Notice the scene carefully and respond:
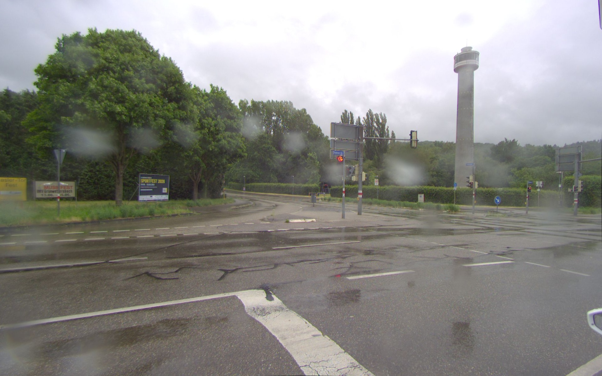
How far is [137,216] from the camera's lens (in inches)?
621

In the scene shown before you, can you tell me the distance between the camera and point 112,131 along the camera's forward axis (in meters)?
21.2

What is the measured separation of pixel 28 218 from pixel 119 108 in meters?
7.76

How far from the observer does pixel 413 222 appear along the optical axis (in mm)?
15646

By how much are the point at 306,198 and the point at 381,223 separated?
5823 centimetres

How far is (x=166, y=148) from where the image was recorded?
27997mm

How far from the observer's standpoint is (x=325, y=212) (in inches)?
782

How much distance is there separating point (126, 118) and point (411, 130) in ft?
64.2

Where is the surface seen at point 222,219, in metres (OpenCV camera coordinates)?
(-3.77, 1.32, 14.46)

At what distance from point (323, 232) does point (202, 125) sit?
27.2 metres

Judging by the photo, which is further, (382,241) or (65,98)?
(65,98)

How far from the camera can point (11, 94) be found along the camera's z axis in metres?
36.3

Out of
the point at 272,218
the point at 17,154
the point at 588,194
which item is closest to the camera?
the point at 272,218

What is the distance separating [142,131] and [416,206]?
85.5 feet

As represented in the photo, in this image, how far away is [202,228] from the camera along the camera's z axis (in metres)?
11.6

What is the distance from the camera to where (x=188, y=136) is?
2267 cm

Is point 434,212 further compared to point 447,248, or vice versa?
point 434,212

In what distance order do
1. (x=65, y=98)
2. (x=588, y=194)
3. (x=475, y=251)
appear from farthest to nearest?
(x=588, y=194) → (x=65, y=98) → (x=475, y=251)

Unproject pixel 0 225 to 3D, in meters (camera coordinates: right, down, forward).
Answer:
(-10.92, 1.23, 11.14)

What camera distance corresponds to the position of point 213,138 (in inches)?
1205

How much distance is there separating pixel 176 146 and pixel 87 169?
1727 centimetres

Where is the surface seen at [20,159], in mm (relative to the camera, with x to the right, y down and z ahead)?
(-30907, -3210, 33749)
